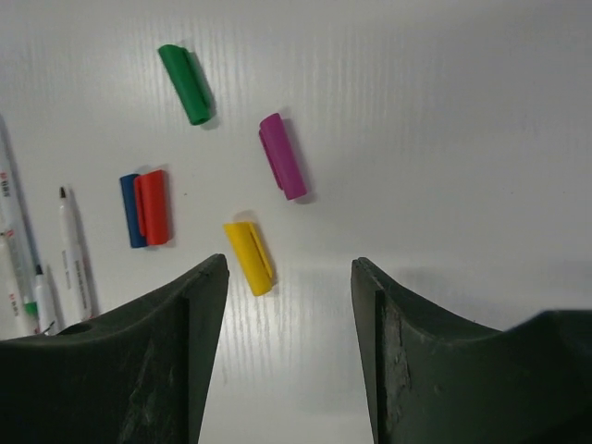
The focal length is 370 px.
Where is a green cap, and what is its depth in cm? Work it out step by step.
Pixel: (181, 67)
Endpoints: (172, 45), (207, 121)
Size in the image = sqrt((207 - 172)^2 + (121 - 45)^2) = 84 px
Actual size ≈ 4.1 cm
Distance = focal length * actual size / size in the image = 370 * 4.1 / 84 = 18.1 cm
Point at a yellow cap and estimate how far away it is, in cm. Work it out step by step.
Pixel: (241, 233)
Endpoints: (237, 222), (268, 291)
Size in the image = sqrt((268 - 237)^2 + (291 - 222)^2) = 76 px
Actual size ≈ 3.9 cm
Distance = focal length * actual size / size in the image = 370 * 3.9 / 76 = 19.0 cm
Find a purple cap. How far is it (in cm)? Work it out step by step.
Pixel: (272, 131)
Endpoints: (267, 118), (295, 198)
Size in the image = sqrt((295 - 267)^2 + (198 - 118)^2) = 85 px
Actual size ≈ 4.1 cm
Distance = focal length * actual size / size in the image = 370 * 4.1 / 85 = 17.8 cm
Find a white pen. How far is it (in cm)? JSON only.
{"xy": [72, 252], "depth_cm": 22.0}
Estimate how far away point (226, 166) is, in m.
0.19
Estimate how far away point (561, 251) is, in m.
0.16
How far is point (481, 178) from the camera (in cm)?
16.4
